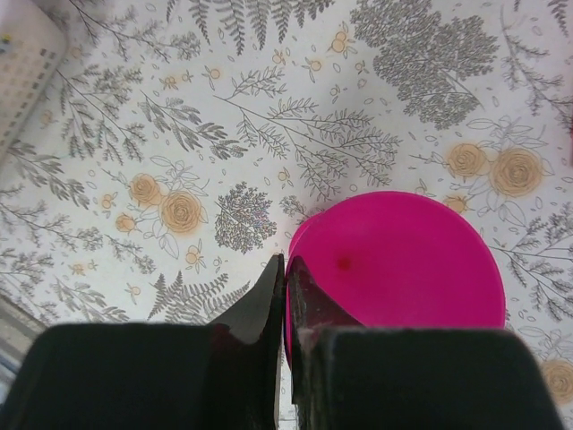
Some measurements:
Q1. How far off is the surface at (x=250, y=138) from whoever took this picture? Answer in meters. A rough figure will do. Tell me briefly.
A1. The distance from the camera to the surface at (x=250, y=138) is 0.31m.

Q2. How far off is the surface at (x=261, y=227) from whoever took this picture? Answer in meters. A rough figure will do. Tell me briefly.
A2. The distance from the camera to the surface at (x=261, y=227) is 0.31m.

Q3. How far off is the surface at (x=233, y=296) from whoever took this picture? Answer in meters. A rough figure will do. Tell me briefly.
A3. The distance from the camera to the surface at (x=233, y=296) is 0.32m.

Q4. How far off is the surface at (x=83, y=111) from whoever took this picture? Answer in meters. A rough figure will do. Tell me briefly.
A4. The distance from the camera to the surface at (x=83, y=111) is 0.33m.

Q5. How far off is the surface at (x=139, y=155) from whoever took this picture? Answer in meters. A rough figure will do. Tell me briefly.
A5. The distance from the camera to the surface at (x=139, y=155) is 0.32m.

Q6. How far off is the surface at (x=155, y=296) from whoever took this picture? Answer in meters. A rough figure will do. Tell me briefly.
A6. The distance from the camera to the surface at (x=155, y=296) is 0.34m.

